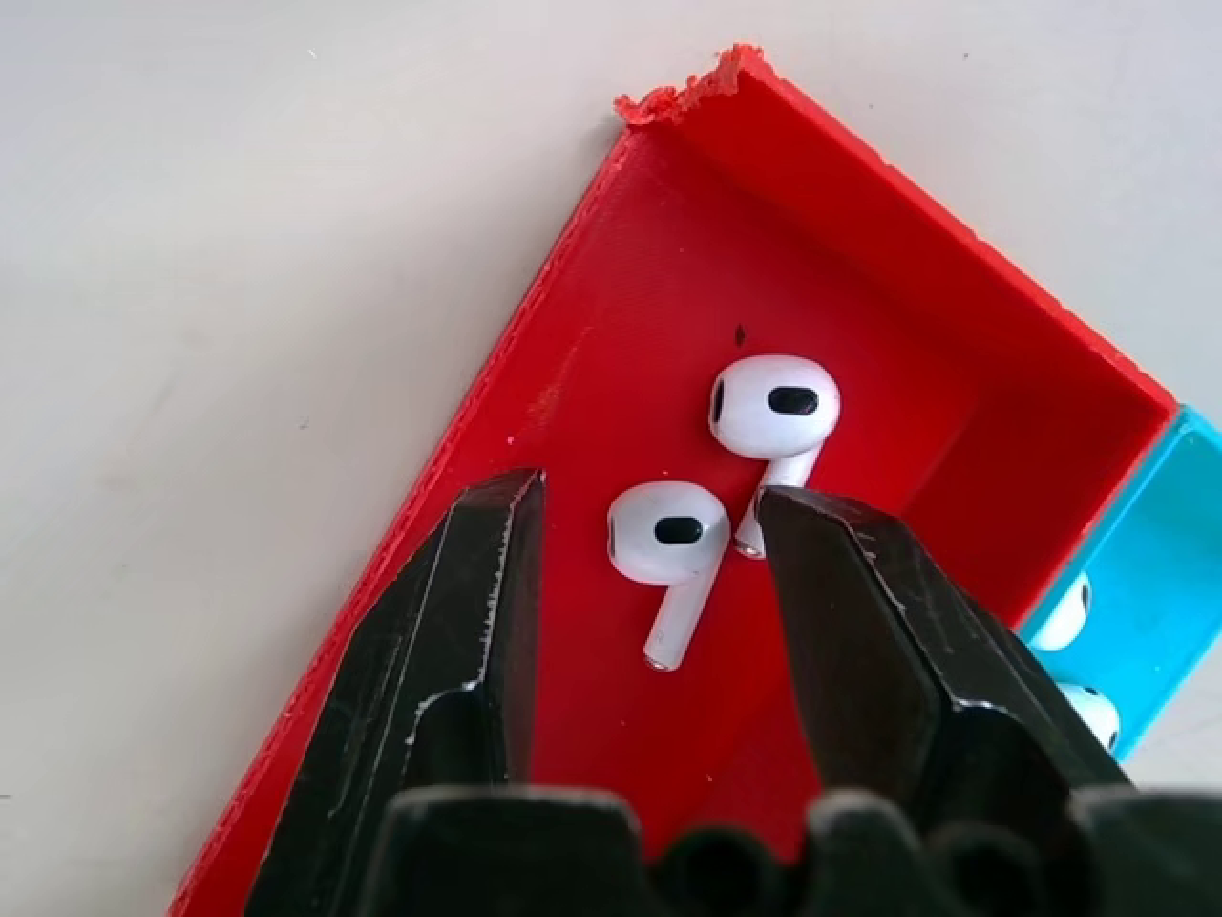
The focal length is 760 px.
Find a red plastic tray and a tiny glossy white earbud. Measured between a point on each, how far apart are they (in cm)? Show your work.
Red plastic tray: pixel (739, 228), depth ≈ 10.8 cm
Tiny glossy white earbud: pixel (1075, 612), depth ≈ 12.3 cm
Offset in the image plane ≈ 8.2 cm
Depth offset = 12.3 - 10.8 = 1.5 cm
Distance = sqrt(offset in the image plane^2 + depth offset^2) = sqrt(8.2^2 + 1.5^2) = 8.3 cm
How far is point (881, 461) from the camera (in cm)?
12.0
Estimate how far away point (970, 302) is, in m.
0.094
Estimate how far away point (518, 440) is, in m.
0.110
